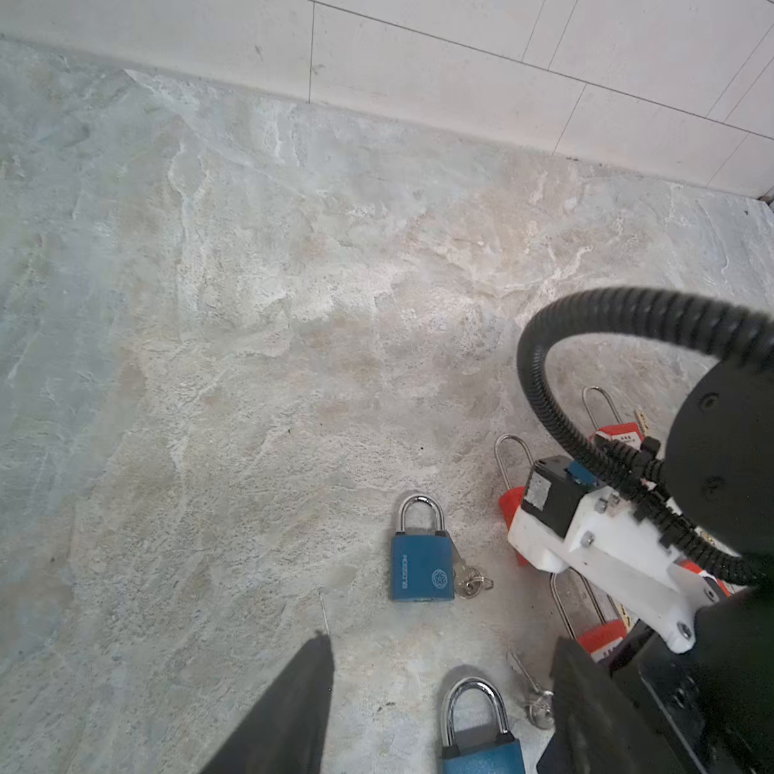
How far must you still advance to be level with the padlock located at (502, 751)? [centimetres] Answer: 6.5
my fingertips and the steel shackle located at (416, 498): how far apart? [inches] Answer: 7.5
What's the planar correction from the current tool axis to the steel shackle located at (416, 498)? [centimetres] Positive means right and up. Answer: [-1.2, -8.7]
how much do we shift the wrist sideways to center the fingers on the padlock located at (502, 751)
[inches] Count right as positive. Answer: 1.4
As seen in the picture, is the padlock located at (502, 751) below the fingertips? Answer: yes
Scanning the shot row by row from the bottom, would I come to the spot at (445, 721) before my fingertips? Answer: yes
